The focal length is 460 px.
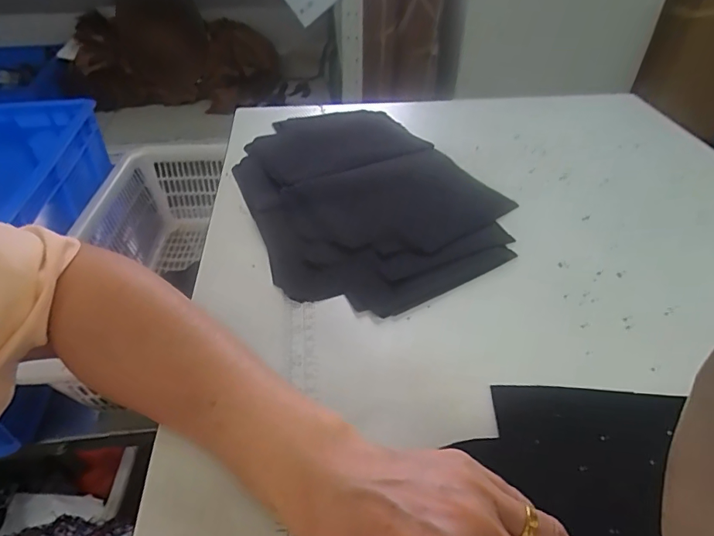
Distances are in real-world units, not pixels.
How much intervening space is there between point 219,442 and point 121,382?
67 millimetres

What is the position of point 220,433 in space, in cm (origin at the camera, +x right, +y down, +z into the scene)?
(-6.3, 7.6, 21.2)

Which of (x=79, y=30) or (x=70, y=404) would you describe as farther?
(x=79, y=30)

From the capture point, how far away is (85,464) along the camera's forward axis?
2.650 ft

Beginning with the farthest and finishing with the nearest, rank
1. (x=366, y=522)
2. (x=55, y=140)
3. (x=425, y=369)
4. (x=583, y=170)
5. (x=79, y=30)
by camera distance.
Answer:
(x=79, y=30) → (x=55, y=140) → (x=583, y=170) → (x=425, y=369) → (x=366, y=522)

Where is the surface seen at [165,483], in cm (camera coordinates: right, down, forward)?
(-9.5, 10.7, 22.8)

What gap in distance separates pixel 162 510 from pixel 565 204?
1.284 feet

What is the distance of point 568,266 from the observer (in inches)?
13.88

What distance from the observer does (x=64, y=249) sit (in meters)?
0.262

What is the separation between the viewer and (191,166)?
766mm

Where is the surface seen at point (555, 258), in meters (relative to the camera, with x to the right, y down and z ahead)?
(0.155, -0.008, 0.358)

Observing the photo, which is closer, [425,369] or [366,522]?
[366,522]

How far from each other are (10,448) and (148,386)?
385 millimetres

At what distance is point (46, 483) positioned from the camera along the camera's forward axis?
789mm

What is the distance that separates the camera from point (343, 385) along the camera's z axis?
10.85 inches

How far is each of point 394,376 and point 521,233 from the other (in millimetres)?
181

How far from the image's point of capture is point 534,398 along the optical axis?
27.0cm

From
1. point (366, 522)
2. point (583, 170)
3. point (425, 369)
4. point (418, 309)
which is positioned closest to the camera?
point (366, 522)

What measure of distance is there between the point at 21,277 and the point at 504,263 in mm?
310

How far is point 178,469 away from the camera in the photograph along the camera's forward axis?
232mm

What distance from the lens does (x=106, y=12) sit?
1647 mm

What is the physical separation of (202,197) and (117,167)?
0.443ft

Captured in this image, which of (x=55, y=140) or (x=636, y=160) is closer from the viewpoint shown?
(x=636, y=160)
